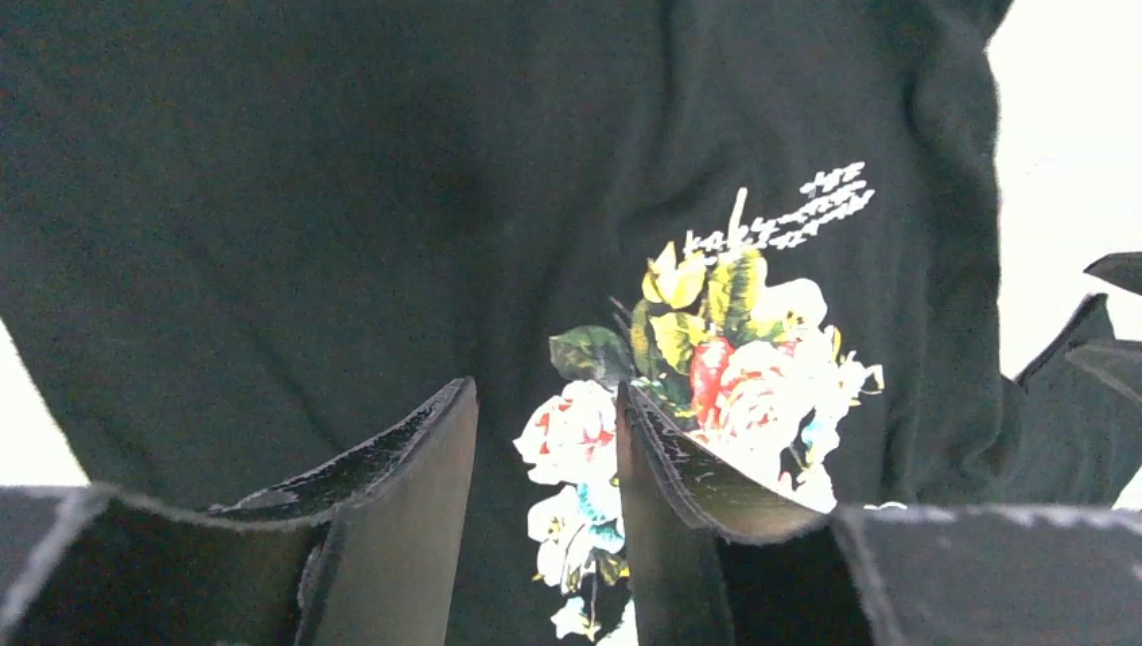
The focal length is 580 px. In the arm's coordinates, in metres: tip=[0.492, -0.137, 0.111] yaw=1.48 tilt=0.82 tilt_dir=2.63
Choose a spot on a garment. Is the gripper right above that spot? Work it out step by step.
Garment: pixel (346, 195)
Going straight down, the gripper lands at: (465, 337)
Gap right in the image ~ -0.042 m
Gap up in the image ~ 0.053 m
Image right, in the arm's axes = (cos(yaw), sin(yaw)) = (cos(1.48), sin(1.48)) = (0.091, 0.996)
Image up, in the arm's axes = (-sin(yaw), cos(yaw)) = (-0.996, 0.091)
Move = gap right * image right + gap up * image up = -0.042 * (0.091, 0.996) + 0.053 * (-0.996, 0.091) = (-0.057, -0.037) m
Goal = tip + move = (0.492, -0.137) + (-0.057, -0.037) = (0.435, -0.174) m
Length of the move = sqrt((-0.057)**2 + (-0.037)**2) = 0.068 m
Lined up (within 0.02 m)? 0.068 >= 0.02, so no
